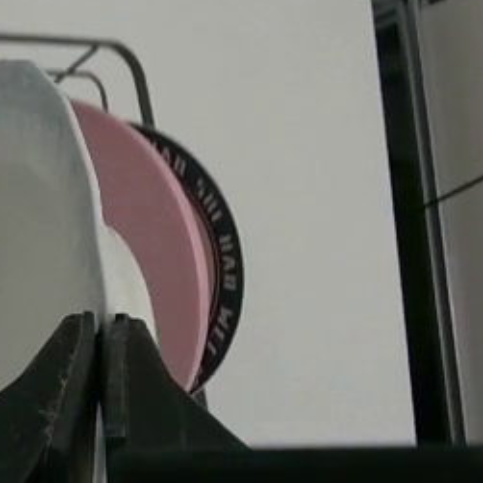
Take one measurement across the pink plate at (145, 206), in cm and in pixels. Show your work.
Real span ≈ 12.8 cm
Opposite edges: (105, 112), (203, 344)
Span in pixels = √((203 - 105)² + (344 - 112)²) = 252 px
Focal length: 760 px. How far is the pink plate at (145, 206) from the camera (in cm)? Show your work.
Depth = focal length · real span / span in pixels = 760 · 12.8 / 252 = 38.6 cm
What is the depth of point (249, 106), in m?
0.700
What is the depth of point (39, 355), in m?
0.120
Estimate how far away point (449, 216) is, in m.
0.999
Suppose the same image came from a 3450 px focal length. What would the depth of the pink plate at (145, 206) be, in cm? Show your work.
Depth = focal length · real span / span in pixels = 3450 · 12.8 / 252 = 175.2 cm
